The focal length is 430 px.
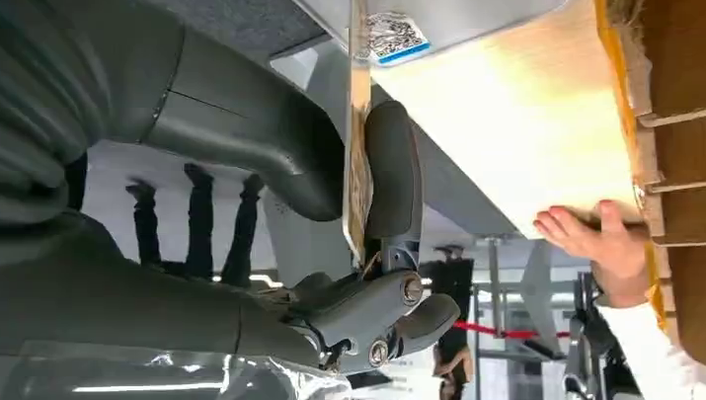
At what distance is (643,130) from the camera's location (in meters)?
0.11

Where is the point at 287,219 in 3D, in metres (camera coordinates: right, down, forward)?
(-0.210, 0.064, 1.392)

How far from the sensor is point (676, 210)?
5.18 inches

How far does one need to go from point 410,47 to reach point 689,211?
10.5cm

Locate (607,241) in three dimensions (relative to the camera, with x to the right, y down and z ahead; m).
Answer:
(0.284, 0.046, 0.465)

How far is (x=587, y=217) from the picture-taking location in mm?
477

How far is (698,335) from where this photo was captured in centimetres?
17.3

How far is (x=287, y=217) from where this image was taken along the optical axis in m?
1.39

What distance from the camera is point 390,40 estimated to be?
0.15m

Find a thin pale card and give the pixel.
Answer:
(357, 179)

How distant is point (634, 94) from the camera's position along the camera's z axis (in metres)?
0.10

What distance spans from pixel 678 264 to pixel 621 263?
354 millimetres

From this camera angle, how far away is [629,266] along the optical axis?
49.1cm
